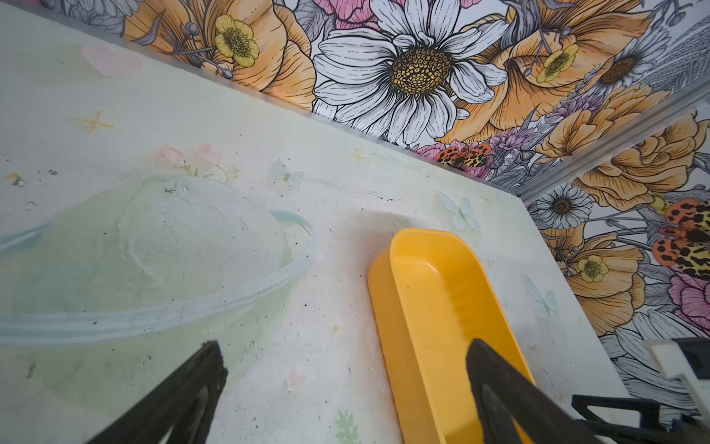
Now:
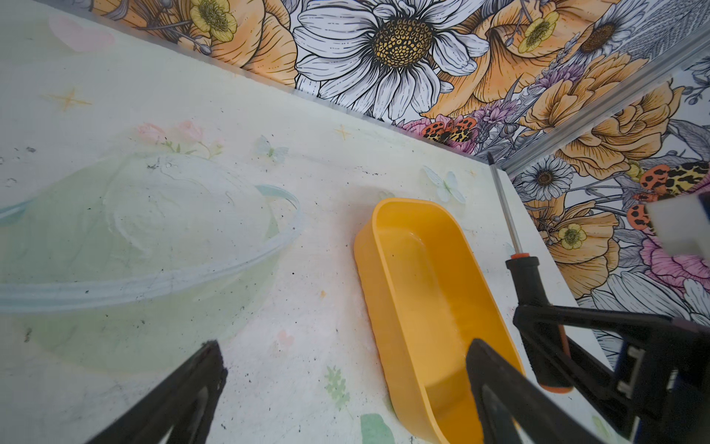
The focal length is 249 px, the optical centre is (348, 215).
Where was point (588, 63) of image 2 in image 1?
[608, 94]
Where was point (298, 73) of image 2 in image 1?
[316, 98]
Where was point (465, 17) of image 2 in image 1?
[484, 48]
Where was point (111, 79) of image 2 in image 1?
[135, 102]
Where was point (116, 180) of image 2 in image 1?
[133, 204]
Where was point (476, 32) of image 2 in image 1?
[494, 62]
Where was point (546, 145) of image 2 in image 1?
[563, 173]
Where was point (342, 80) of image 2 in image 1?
[358, 105]
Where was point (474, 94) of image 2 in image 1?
[490, 122]
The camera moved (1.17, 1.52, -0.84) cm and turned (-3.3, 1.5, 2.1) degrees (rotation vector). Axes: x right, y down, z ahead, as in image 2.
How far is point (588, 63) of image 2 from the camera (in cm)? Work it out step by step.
In image 1: (608, 94)
Lens distortion: small, but non-square pixels can throw off triangulation
Depth ≈ 53.6 cm
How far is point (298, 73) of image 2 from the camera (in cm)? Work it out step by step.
In image 1: (316, 98)
Lens distortion: small, but non-square pixels can throw off triangulation
Depth ≈ 43.7 cm
